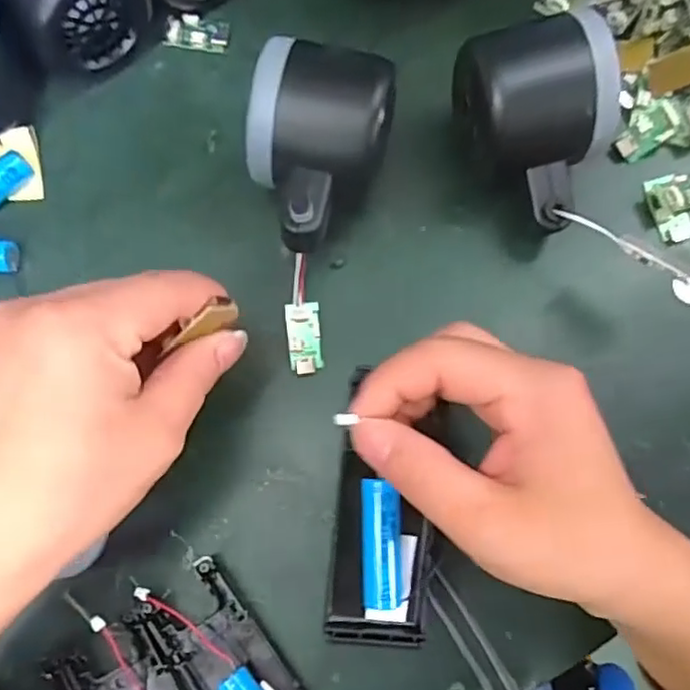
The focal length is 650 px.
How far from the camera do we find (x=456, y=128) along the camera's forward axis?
310mm

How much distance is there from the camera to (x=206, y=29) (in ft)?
1.09

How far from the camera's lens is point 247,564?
28.2cm

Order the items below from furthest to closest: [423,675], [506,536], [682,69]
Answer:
[682,69] → [423,675] → [506,536]

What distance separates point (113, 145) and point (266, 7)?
0.10 metres

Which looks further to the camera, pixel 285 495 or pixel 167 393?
pixel 285 495

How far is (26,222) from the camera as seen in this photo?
0.32m

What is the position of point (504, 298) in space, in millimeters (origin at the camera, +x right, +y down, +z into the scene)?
(75, -20, 313)

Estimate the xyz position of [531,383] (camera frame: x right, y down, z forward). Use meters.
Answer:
(0.054, 0.012, 0.191)

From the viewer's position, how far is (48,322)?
0.18m

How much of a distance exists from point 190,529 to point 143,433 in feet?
0.34

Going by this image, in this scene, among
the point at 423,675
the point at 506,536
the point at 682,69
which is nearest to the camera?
the point at 506,536

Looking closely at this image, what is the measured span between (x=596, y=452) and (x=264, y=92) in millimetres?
182

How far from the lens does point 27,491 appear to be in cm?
17.4

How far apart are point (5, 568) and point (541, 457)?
157mm

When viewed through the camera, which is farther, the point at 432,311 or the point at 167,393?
the point at 432,311

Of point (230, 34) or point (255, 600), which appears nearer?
point (255, 600)

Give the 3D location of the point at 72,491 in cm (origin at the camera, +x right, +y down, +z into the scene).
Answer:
(-7.7, 4.2, 17.8)

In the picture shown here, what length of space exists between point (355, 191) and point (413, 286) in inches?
2.22

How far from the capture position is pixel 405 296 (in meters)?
0.32

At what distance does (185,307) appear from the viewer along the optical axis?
0.21m

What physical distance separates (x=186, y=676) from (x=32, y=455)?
145mm

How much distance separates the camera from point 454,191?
1.012 feet
